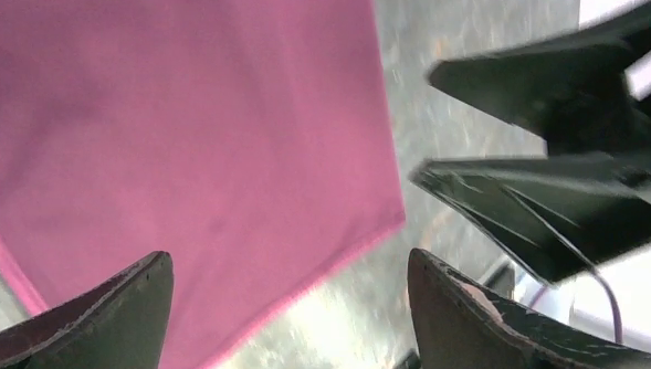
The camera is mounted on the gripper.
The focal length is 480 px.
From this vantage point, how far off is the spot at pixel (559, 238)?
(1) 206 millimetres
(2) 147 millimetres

(1)

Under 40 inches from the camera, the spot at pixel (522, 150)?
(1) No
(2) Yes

(2)

